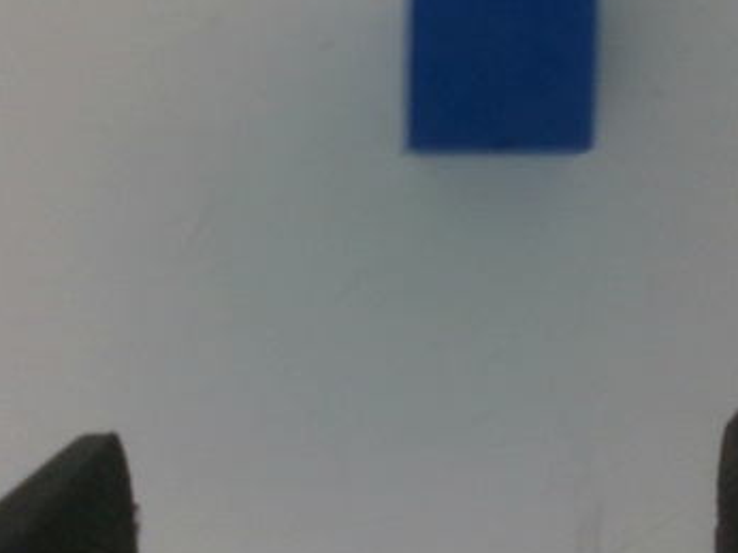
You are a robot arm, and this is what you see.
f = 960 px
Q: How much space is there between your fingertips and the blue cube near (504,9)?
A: approx. 0.16 metres
